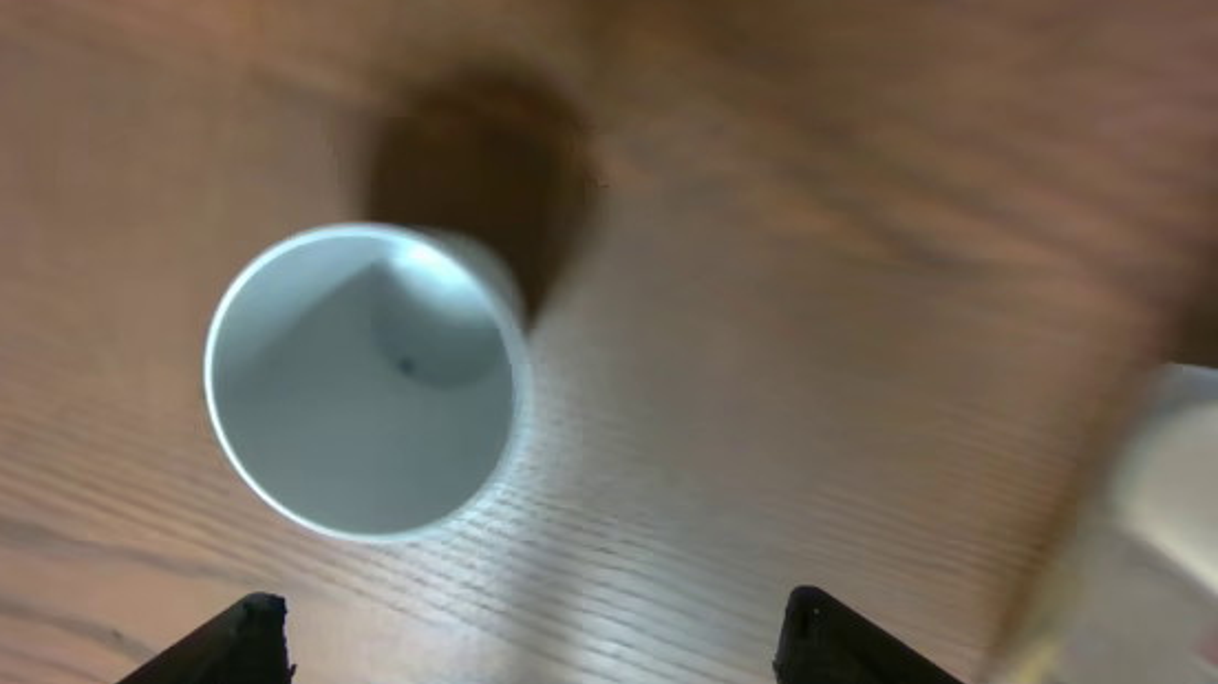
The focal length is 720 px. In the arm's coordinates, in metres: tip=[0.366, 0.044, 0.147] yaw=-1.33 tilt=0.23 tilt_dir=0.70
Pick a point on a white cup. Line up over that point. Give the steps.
White cup: pixel (367, 369)
Going straight down, the gripper lands at: (562, 359)
Error right in the image ≈ -0.067 m
Error up in the image ≈ -0.003 m
Image right, in the arm's axes = (cos(yaw), sin(yaw)) = (cos(-1.33), sin(-1.33)) = (0.238, -0.971)
Image up, in the arm's axes = (-sin(yaw), cos(yaw)) = (0.971, 0.238)
Move = error right × image right + error up × image up = -0.067 × (0.238, -0.971) + (-0.003) × (0.971, 0.238) = (-0.019, 0.064) m
New position = tip + move = (0.366, 0.044) + (-0.019, 0.064) = (0.347, 0.108) m
Distance to move = √((-0.019)² + 0.064²) = 0.067 m
Lined up to begin with (within 0.02 m)? 0.067 ≥ 0.02, so no
